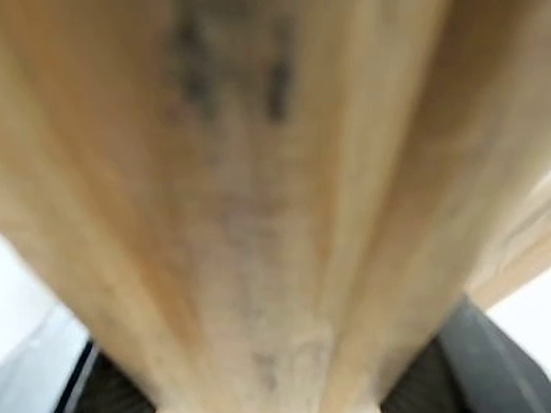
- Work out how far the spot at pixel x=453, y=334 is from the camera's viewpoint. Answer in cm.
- Somewhere near 6.4 cm.
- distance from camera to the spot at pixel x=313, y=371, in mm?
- Maybe 66 mm.
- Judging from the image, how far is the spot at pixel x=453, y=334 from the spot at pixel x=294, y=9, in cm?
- Just about 5.3 cm.
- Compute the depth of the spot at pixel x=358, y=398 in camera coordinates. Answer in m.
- Roughly 0.076 m.
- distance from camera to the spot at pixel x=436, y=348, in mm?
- 64 mm, roughly.
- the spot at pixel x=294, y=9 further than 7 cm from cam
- no
